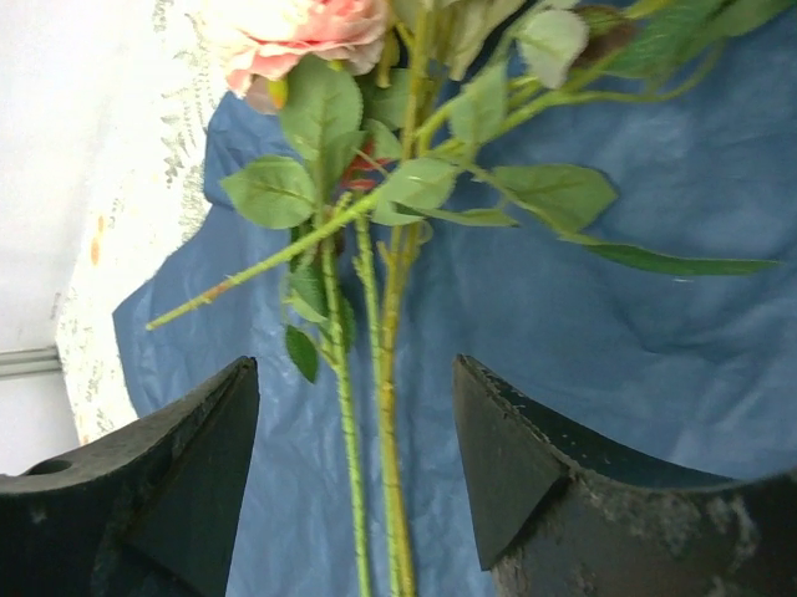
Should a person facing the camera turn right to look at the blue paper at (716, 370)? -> no
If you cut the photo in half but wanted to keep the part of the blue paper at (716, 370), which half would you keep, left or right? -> right
